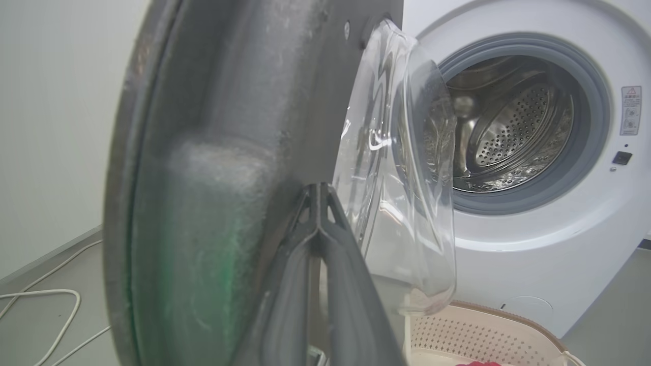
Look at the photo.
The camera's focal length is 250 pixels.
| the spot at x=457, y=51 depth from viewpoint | 43.5 centimeters |
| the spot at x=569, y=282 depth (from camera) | 50.5 centimeters |
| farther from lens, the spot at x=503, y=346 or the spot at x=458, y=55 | The spot at x=503, y=346 |
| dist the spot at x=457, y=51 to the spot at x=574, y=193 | 35.2 centimeters |
